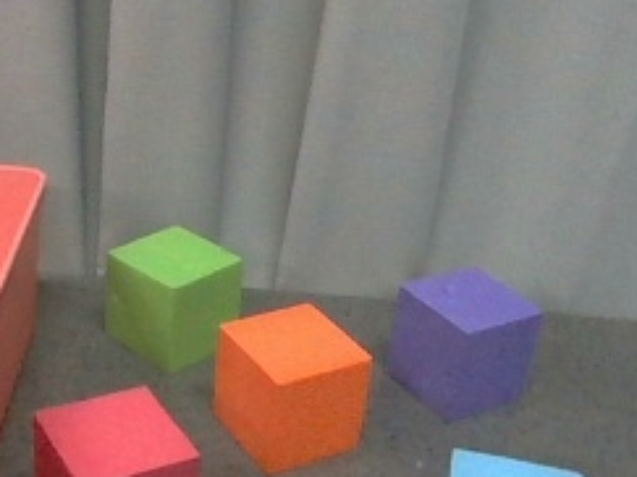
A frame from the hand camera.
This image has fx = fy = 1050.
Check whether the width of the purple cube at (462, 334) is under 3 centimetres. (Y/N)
N

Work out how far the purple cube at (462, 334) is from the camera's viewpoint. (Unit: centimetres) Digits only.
58.4

